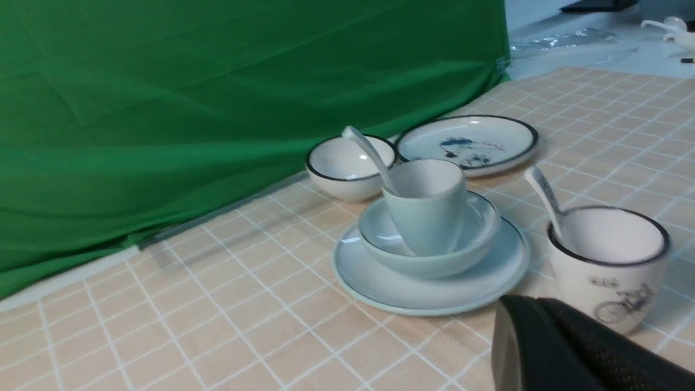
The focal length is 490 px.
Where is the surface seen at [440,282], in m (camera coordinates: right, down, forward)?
(0.081, 0.072, 0.434)

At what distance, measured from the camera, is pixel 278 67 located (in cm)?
65.5

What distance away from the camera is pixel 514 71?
38.88 inches

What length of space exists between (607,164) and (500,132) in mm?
153

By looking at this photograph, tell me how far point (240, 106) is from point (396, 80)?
260mm

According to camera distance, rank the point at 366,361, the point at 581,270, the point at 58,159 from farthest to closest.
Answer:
the point at 58,159 → the point at 366,361 → the point at 581,270

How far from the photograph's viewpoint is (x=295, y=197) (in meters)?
0.64

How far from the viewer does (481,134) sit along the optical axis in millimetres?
710

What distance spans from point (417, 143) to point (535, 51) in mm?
551

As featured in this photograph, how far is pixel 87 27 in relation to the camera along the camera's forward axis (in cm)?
52.2

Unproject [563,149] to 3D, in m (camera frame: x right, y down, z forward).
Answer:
(0.283, -0.069, 0.649)

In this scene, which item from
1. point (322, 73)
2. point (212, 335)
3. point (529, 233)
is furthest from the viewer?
point (322, 73)

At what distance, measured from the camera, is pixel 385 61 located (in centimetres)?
74.8

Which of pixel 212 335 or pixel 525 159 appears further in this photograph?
pixel 525 159

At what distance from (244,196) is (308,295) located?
25.0cm

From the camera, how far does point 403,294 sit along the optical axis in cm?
42.6

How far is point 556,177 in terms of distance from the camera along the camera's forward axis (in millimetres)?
585

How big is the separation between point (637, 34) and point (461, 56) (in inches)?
20.97

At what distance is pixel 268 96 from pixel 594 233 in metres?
0.44

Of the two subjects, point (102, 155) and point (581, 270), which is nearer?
point (581, 270)

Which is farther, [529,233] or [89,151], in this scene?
[89,151]

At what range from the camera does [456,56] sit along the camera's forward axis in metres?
0.82

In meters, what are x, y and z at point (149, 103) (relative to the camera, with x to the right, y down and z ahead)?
(-0.235, -0.115, 0.579)
